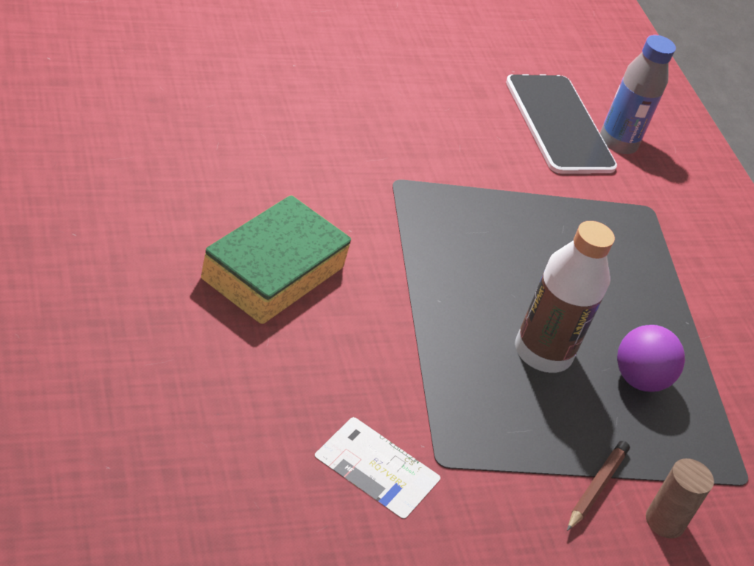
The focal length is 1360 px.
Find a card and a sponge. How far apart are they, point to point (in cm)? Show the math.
Card: at (378, 467), depth ~ 105.2 cm
Sponge: at (275, 258), depth ~ 114.1 cm
Difference across the image ~ 18.4 cm
Depth difference = 114.1 - 105.2 = 8.9 cm
Distance = sqrt(difference across the image**2 + depth difference**2) = sqrt(18.4**2 + 8.9**2) = 20.4 cm
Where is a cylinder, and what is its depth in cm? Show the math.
Pixel: (679, 498)
Edge pixels: (656, 533), (701, 463)
Size in the image = sqrt((701 - 656)**2 + (533 - 463)**2) = 83 px
Real size ~ 6.7 cm
Distance from the camera = focal length * real size / size in the image = 1360 * 6.7 / 83 = 109.8 cm
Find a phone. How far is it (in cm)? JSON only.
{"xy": [560, 124], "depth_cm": 141.6}
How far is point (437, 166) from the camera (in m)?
1.334
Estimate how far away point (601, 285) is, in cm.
110.3
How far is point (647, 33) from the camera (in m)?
1.600
